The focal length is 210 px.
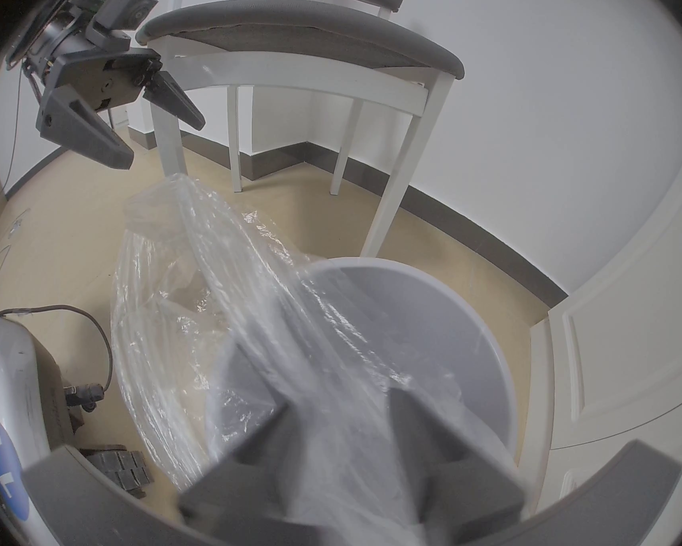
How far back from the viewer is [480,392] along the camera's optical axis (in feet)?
0.480

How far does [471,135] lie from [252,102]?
66.5 cm

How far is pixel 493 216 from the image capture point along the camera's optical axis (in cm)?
59.2

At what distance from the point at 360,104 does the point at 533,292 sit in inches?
35.39

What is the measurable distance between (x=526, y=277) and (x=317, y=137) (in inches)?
39.28

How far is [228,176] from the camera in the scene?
0.688 m

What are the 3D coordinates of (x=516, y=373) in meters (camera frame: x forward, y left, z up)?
(0.396, -0.460, -0.258)

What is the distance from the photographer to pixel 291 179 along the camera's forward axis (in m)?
0.739

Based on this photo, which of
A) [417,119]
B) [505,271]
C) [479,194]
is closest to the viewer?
[417,119]

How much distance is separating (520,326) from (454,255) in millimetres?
321

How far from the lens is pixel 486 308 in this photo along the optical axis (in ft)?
1.710

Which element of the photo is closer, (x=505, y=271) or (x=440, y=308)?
(x=440, y=308)

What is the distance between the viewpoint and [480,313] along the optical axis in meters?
0.504

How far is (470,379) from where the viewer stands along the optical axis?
0.162m

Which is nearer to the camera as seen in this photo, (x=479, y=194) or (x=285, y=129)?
(x=479, y=194)

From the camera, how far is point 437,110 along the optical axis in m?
0.219

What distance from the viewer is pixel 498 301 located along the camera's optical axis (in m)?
0.552

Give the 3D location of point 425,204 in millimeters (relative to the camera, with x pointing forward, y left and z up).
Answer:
(707, -310, 254)

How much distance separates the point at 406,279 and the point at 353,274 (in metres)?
0.052

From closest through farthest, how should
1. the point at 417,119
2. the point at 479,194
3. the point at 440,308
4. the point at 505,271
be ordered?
the point at 440,308
the point at 417,119
the point at 479,194
the point at 505,271

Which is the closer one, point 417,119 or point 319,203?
point 417,119

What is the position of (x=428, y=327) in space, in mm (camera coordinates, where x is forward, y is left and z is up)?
(202, -92, -57)

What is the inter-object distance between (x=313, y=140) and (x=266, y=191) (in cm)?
34.0
